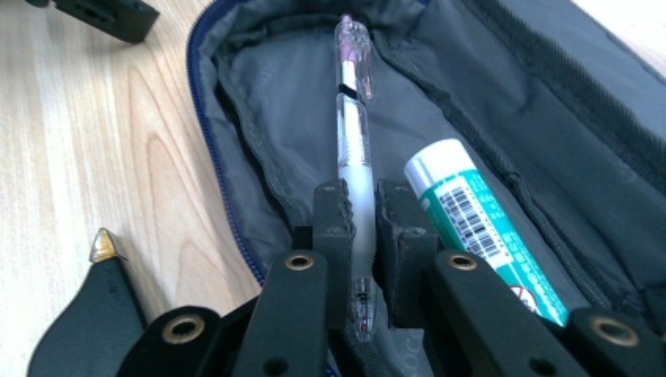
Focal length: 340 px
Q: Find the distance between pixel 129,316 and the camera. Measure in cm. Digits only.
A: 11.3
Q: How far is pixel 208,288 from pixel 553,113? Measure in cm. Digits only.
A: 14.9
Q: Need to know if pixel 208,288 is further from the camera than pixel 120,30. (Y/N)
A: N
